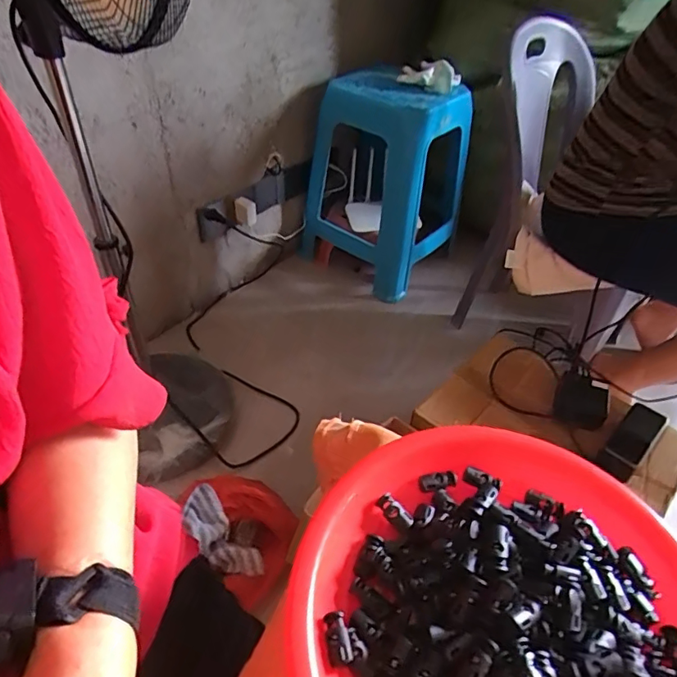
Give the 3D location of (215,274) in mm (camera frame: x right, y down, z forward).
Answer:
(-318, -165, 1306)

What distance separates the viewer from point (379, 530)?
34.8 centimetres

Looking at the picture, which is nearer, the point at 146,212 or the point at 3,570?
the point at 3,570

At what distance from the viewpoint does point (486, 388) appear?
0.917m

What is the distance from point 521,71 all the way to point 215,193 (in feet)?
2.380

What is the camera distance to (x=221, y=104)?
103.9 cm

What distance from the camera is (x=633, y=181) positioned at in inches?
32.91

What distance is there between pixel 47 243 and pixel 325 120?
3.679ft

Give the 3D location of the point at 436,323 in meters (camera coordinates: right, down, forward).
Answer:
(0.253, -0.039, 1.303)

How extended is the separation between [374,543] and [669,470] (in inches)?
26.26

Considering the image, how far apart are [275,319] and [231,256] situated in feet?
0.659

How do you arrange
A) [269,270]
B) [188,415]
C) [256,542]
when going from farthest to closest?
[269,270]
[188,415]
[256,542]

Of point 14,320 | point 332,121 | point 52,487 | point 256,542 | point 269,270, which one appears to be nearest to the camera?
point 14,320

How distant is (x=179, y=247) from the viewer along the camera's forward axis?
111.2cm

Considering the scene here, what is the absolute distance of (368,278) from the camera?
1416 mm

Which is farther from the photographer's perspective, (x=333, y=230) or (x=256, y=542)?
(x=333, y=230)

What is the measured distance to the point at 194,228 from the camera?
112.8 centimetres

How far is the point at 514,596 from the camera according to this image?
0.290 m

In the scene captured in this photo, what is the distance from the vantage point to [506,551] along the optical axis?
12.10 inches

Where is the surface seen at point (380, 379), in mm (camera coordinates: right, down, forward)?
(107, 105, 1275)

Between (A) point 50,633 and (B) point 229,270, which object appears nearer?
(A) point 50,633

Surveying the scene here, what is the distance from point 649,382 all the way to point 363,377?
0.630 m

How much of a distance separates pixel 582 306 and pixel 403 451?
924mm
